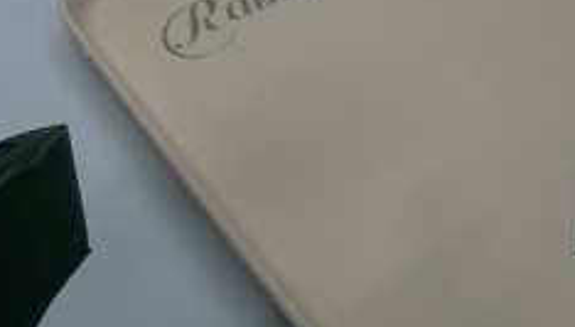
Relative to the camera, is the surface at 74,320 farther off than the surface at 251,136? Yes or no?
No
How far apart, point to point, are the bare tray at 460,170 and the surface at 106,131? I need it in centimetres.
About 12.0 cm.
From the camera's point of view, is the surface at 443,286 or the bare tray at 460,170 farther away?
The bare tray at 460,170 is the farther one.
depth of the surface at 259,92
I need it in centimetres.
About 19.3 cm from the camera.
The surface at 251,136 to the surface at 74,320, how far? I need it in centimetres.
I get 7.8 cm.
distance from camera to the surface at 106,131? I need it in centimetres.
It's 18.4 cm away.
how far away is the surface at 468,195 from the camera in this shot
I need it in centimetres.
It's 16.7 cm away.
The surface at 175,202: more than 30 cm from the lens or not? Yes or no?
No
